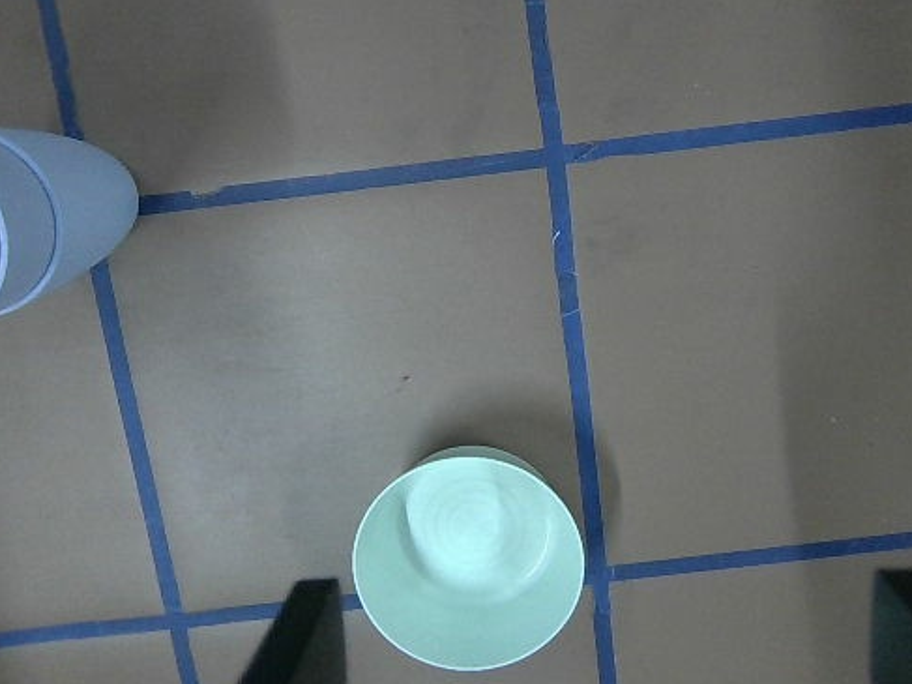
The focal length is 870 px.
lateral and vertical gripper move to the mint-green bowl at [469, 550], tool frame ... 2 inches left; 5 inches down
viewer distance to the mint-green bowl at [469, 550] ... 19 inches
